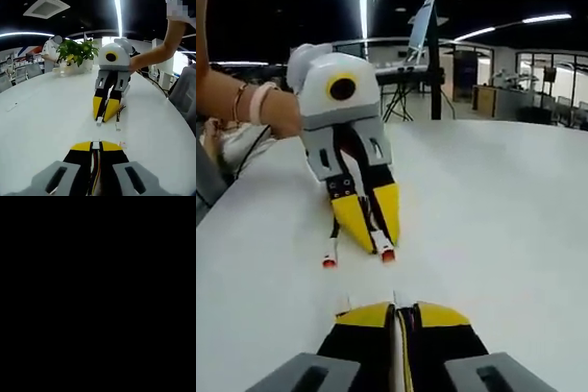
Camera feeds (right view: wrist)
Prompt: Which is farther out, the red-tipped connector at column 388, row 255 or the spot at column 485, row 149?
Response: the spot at column 485, row 149

Prompt: Next, the distance between the spot at column 309, row 55 and the spot at column 259, row 216. I need it in inches.
Response: 7.0 inches

Prompt: What's the camera depth reading for the spot at column 497, row 112, in inches?
Response: 159.9 inches

Prompt: Along the viewing direction, how far away is the spot at column 455, row 54, in inches?
Response: 189.1 inches

Prompt: how far away is the red-tipped connector at column 388, row 255 from the spot at column 273, row 293
I need it in inches.
Response: 3.6 inches

Prompt: How far do you reckon the spot at column 246, row 63 is from the spot at column 497, row 112, in inches?
Response: 242.5 inches

Prompt: What distance separates the spot at column 309, row 55 from the camera, in inches?
Response: 6.4 inches

